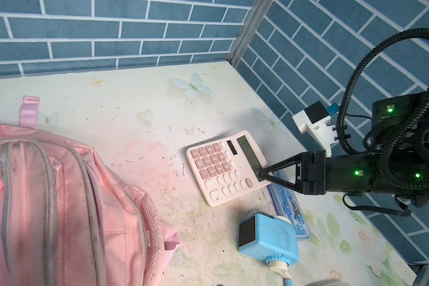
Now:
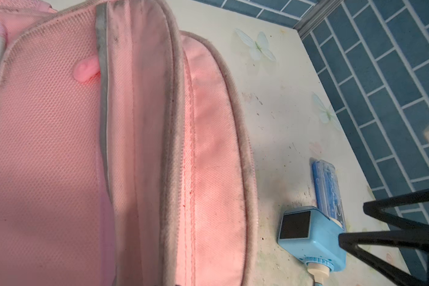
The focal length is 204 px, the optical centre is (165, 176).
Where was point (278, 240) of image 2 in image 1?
[239, 248]
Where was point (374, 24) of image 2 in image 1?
[284, 41]
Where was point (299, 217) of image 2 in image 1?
[248, 223]
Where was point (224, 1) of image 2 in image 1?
[157, 59]
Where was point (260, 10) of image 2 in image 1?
[191, 56]
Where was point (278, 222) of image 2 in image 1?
[236, 231]
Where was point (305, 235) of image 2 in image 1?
[254, 238]
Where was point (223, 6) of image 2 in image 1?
[157, 63]
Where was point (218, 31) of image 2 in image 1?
[155, 85]
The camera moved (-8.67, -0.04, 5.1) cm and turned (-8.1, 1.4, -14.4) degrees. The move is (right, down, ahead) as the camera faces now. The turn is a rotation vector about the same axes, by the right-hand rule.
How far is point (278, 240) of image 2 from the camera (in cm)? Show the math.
Same point in image 1: (239, 248)
Lens distortion: small, but non-square pixels can throw off triangulation
Estimated depth ≈ 31.9 cm
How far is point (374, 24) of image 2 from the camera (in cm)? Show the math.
Same point in image 1: (284, 41)
Lens distortion: small, but non-square pixels can throw off triangulation
Estimated depth ≈ 49.4 cm
